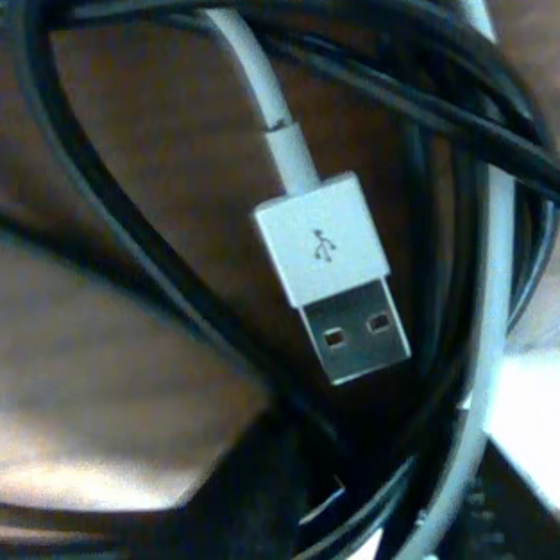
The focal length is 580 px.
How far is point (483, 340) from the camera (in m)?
0.076
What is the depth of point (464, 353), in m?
0.080
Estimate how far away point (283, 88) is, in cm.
7.9
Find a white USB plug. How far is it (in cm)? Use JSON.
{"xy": [315, 222], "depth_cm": 7.3}
